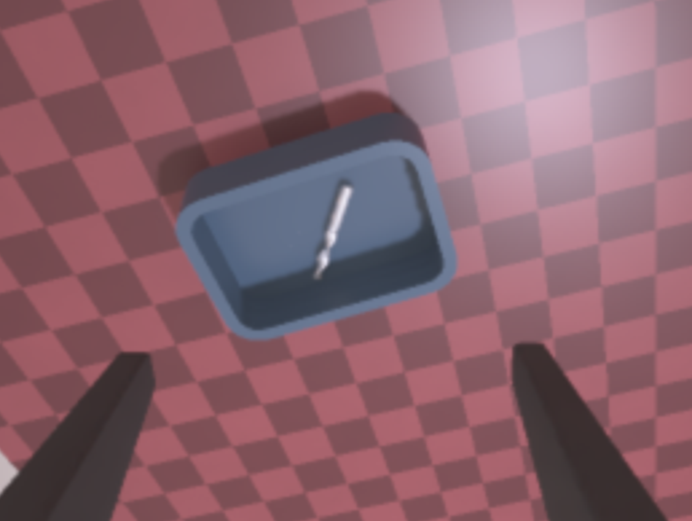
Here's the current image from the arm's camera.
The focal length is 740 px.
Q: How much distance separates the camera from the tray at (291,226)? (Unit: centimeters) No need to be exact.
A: About 40 cm.
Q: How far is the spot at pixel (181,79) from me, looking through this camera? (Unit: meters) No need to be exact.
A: About 0.36 m.
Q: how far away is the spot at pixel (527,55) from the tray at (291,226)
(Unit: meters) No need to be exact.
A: About 0.15 m.
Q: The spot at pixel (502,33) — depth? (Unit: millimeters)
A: About 351 mm.
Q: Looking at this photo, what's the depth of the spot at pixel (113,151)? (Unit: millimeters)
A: About 377 mm.
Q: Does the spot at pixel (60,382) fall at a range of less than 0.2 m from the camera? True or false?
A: False.
